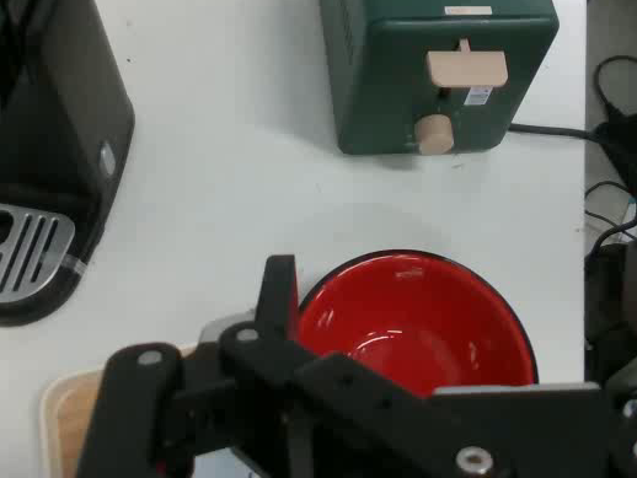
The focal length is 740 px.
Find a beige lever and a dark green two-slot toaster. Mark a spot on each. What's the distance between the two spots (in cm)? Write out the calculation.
Beige lever: pixel (465, 69), depth ≈ 46.6 cm
Dark green two-slot toaster: pixel (438, 42), depth ≈ 47.1 cm
Difference in the image plane ≈ 2.4 cm
Depth difference = 47.1 - 46.6 = 0.5 cm
Total distance = √(difference in the image plane² + depth difference²) = √(2.4² + 0.5²) = 2.5 cm
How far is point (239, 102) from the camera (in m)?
0.607
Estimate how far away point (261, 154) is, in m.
0.585
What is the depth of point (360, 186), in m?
0.581
